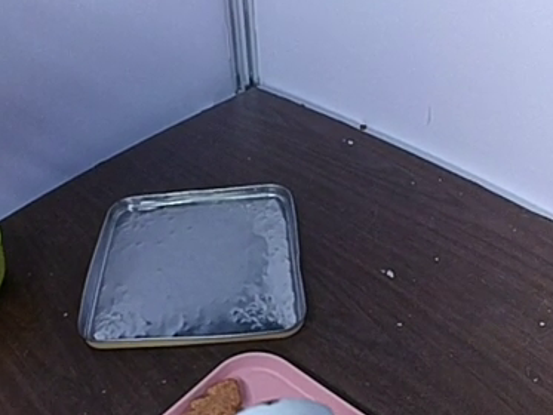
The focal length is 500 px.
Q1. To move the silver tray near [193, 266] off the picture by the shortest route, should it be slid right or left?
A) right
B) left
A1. B) left

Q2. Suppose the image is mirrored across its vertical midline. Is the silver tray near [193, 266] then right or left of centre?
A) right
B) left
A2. A) right

